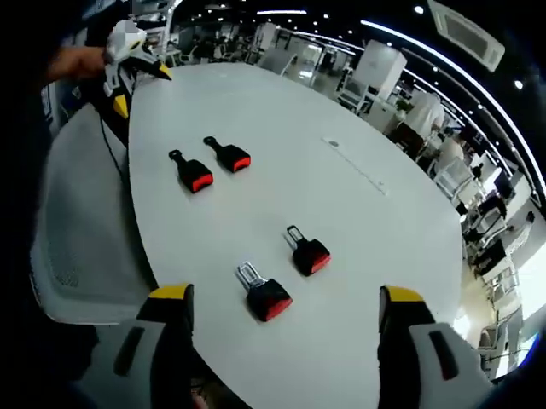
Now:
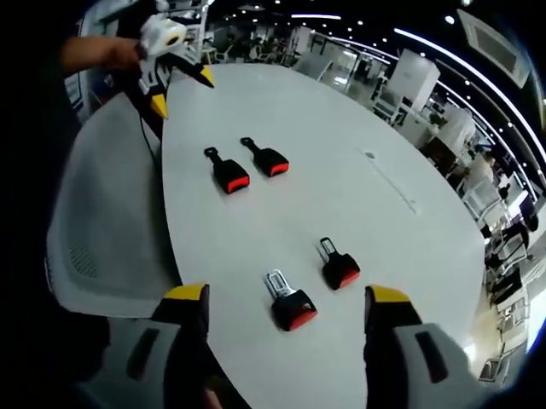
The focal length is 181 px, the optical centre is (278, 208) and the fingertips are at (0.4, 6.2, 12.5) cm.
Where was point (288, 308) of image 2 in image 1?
[262, 298]
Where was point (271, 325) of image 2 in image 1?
[248, 316]
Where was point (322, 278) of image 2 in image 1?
[293, 265]
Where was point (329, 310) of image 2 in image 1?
[304, 297]
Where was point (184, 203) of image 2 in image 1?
[153, 207]
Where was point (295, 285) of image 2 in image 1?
[266, 274]
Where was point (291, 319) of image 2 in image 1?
[266, 309]
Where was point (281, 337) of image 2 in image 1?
[259, 328]
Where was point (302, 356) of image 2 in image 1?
[284, 345]
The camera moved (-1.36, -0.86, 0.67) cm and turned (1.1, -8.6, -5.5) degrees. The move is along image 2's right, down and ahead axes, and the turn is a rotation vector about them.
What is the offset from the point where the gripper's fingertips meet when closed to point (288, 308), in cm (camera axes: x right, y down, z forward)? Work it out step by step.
Match in image 1: (262, 298)
Lens distortion: too large to triangulate
Depth ≈ 21.0 cm
Right of the camera ≈ 1.2 cm
Down from the camera ≈ 13.1 cm
Offset = (right, down, depth) − fingertips = (1.2, 13.1, 21.0) − (0.4, 6.2, 12.5) = (0.8, 6.9, 8.5) cm
If I closed now, would that point be between the fingertips? no
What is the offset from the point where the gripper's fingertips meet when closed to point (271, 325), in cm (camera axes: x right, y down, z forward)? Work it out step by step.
Match in image 1: (248, 316)
Lens distortion: too large to triangulate
Depth ≈ 20.9 cm
Right of the camera ≈ -1.0 cm
Down from the camera ≈ 15.9 cm
Offset = (right, down, depth) − fingertips = (-1.0, 15.9, 20.9) − (0.4, 6.2, 12.5) = (-1.4, 9.7, 8.4) cm
If I closed now, would that point be between the fingertips? no
